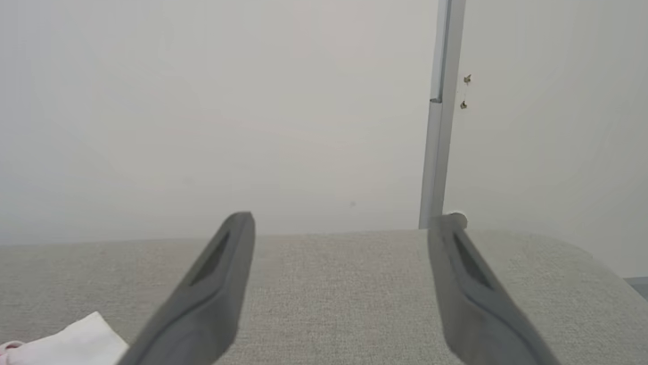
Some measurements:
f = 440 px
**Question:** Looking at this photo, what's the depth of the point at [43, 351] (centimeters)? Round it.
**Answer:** 24 cm.

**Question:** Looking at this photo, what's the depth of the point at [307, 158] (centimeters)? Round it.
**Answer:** 61 cm.

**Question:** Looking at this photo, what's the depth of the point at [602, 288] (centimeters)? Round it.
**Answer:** 41 cm.

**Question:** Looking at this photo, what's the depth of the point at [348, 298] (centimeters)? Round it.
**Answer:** 37 cm.

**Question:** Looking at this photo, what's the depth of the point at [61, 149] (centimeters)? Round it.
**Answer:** 56 cm.

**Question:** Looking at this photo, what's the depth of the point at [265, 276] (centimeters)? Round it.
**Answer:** 40 cm.

